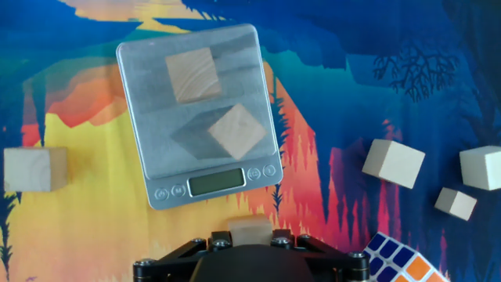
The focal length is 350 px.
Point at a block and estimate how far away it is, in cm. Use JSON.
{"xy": [394, 160], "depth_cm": 27.7}
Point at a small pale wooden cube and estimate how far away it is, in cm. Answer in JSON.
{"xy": [35, 165], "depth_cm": 23.8}
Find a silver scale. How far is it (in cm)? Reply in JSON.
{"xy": [192, 171], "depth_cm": 27.3}
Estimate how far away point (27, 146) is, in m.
0.265
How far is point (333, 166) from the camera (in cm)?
30.1
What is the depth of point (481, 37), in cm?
31.4
